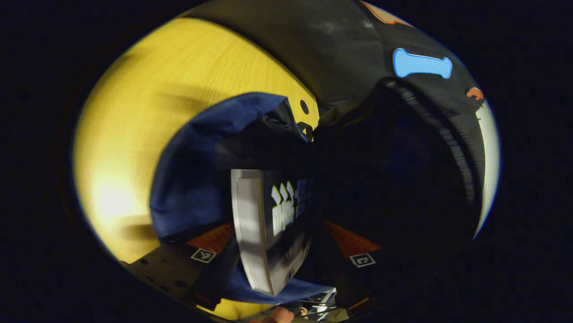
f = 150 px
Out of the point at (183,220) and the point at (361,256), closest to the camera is the point at (361,256).
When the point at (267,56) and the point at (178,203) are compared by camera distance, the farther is the point at (267,56).
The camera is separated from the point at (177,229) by 82 mm.
